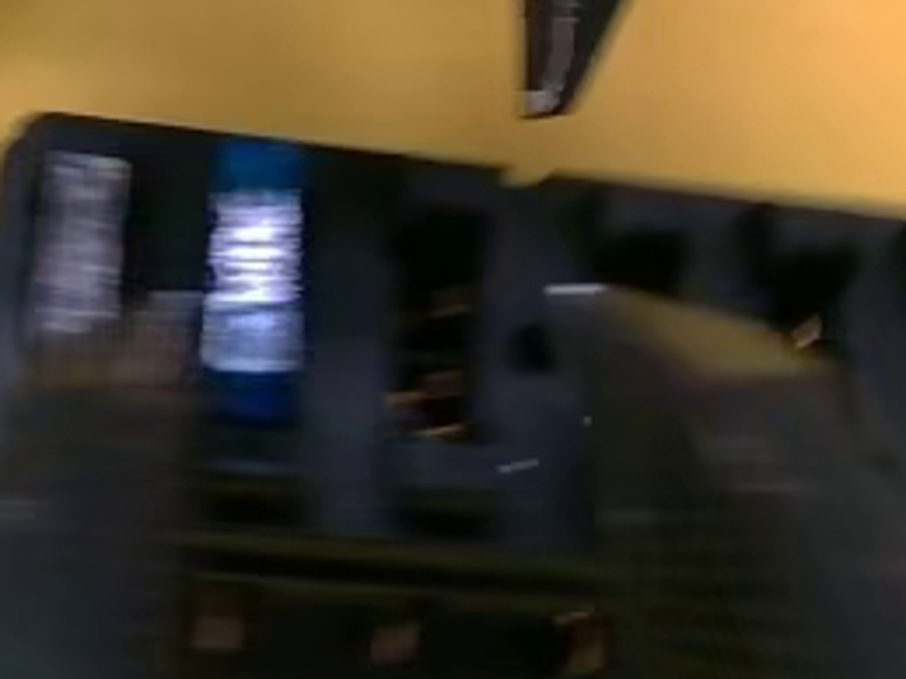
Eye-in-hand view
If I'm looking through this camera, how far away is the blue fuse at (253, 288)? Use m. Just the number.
0.115

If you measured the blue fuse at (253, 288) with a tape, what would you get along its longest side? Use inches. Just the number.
1.0

